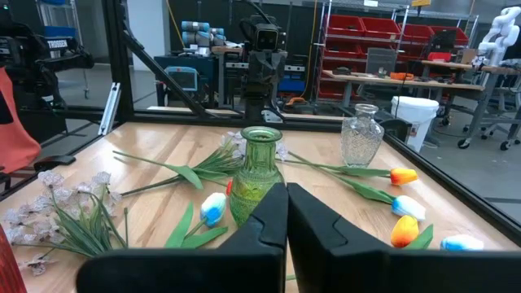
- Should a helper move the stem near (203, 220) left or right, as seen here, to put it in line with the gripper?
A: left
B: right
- B
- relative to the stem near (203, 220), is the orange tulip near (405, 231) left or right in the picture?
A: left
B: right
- B
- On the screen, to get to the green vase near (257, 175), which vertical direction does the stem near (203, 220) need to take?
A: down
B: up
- B
